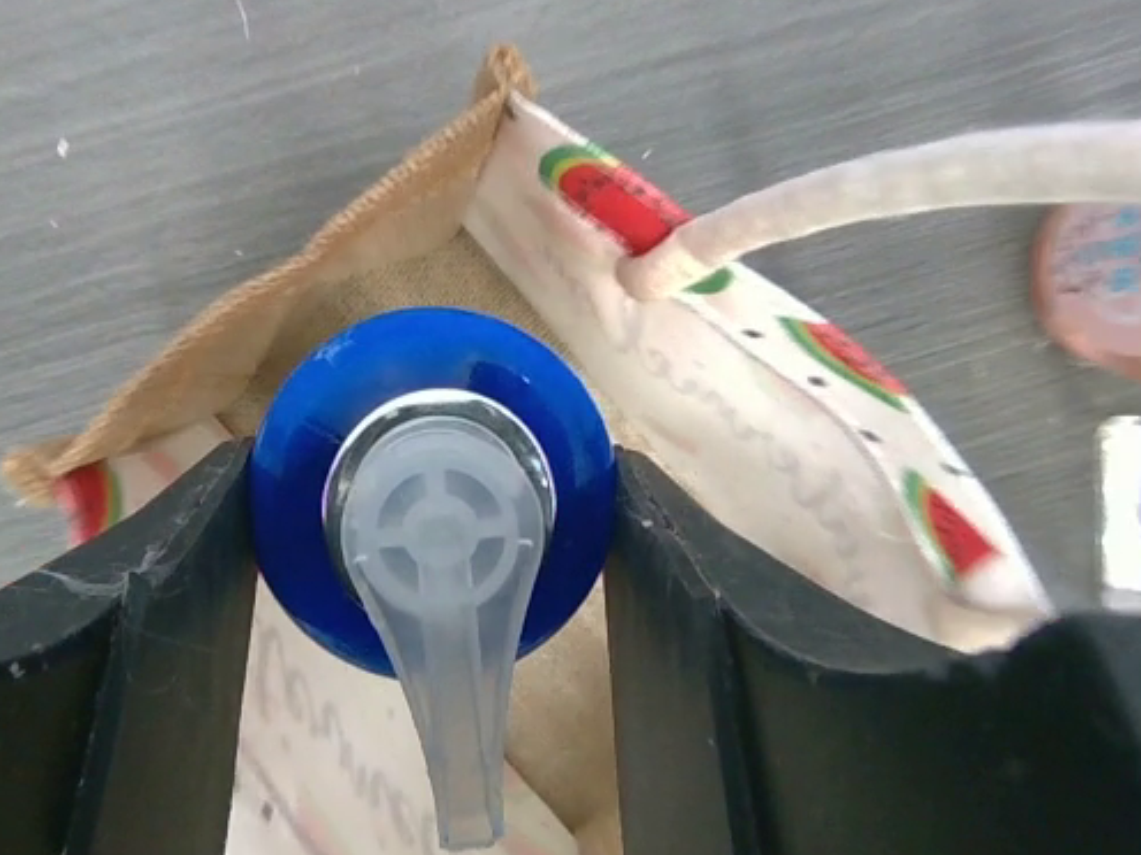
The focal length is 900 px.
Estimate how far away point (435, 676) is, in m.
0.107
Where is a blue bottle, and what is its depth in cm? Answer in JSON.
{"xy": [431, 458], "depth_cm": 10.9}
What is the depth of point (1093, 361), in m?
0.330
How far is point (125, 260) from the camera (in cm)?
33.1
